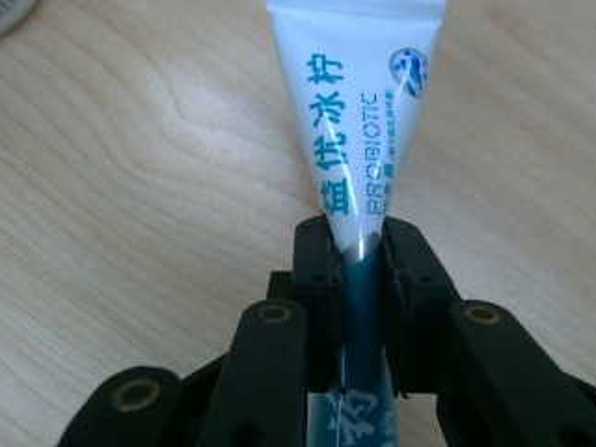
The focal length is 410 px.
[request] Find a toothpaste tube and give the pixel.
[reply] [358, 120]
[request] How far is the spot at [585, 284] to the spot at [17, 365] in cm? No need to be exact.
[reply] 21 cm
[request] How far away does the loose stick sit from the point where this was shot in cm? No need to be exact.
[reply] Loose stick not found
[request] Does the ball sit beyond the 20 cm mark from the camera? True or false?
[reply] No ball in this image
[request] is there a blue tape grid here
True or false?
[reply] False
